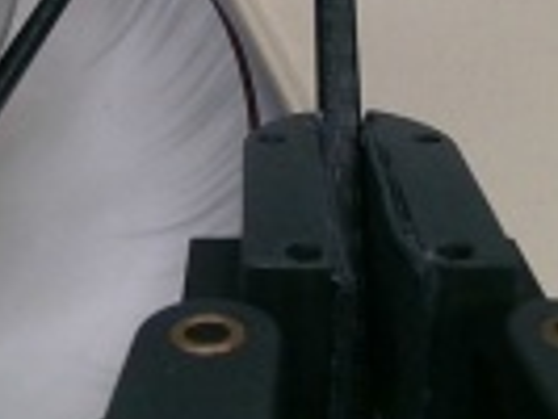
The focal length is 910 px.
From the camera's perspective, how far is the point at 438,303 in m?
0.079

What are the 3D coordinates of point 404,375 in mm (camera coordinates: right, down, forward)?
(11, 15, 84)

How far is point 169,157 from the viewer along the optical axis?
0.181 meters

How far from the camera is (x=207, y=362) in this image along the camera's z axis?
0.229ft

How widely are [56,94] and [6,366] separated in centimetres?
6.2

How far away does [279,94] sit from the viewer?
194mm

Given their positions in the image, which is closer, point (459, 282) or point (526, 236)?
point (459, 282)

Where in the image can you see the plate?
[136, 77]

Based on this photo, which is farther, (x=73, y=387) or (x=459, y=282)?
(x=73, y=387)

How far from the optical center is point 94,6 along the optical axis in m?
0.200

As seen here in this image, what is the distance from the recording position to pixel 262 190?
0.301 feet

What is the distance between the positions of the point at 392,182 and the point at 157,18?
0.111 m

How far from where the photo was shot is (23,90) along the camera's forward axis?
0.195 meters

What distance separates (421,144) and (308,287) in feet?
0.096

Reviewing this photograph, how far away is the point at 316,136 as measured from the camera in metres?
0.106

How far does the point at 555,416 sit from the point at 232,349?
0.024 metres

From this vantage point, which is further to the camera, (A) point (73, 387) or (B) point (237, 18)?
(B) point (237, 18)

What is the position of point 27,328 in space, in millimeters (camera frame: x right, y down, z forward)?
(-46, 22, 167)
